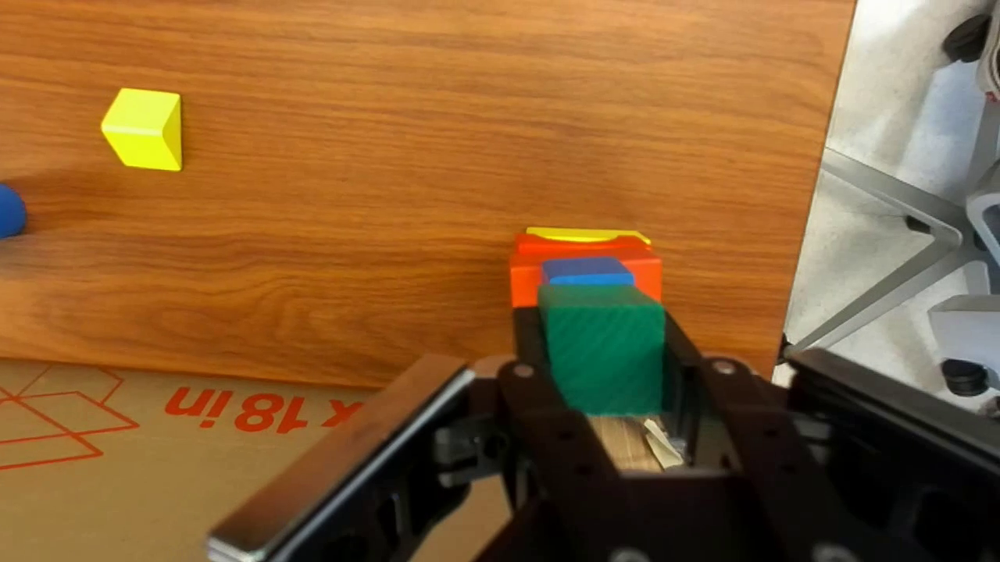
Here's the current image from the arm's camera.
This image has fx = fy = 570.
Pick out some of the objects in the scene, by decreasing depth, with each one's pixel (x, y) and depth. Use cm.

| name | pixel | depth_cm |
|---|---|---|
| cardboard box | [102, 465] | 30.6 |
| yellow block | [565, 234] | 30.2 |
| yellow block | [143, 127] | 28.8 |
| red block | [526, 275] | 23.4 |
| blue block | [598, 270] | 20.8 |

